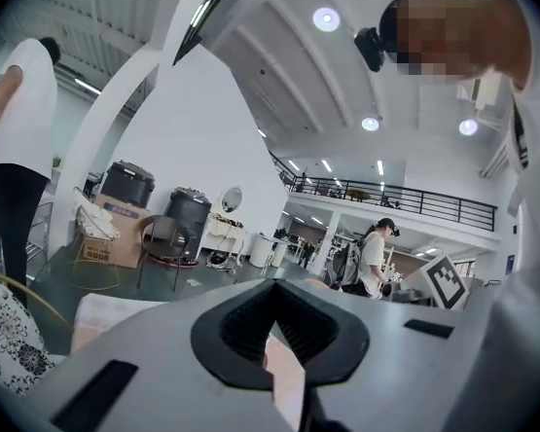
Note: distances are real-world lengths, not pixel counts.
The distance from pixel (220, 199) to pixel (268, 113) is 19.1ft.
The estimated depth of pixel (214, 142) from the camera is 7.7ft.
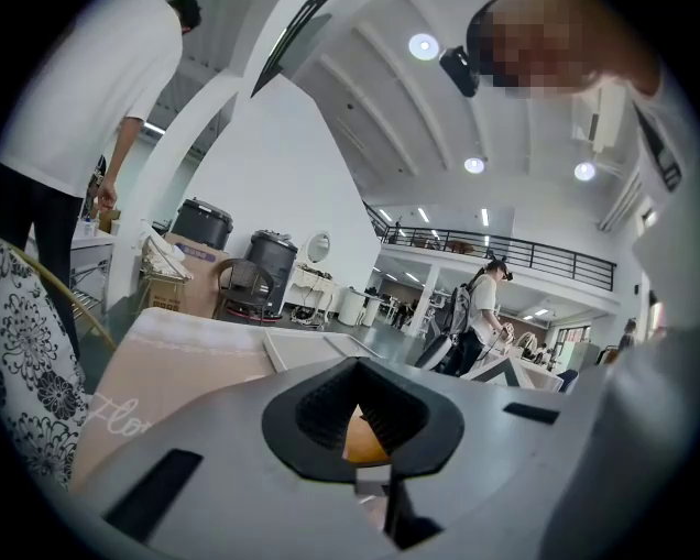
The distance from pixel (329, 288) to pixel (451, 209) is 21.4ft.
The estimated depth of pixel (451, 209) from the camera is 19.9ft.
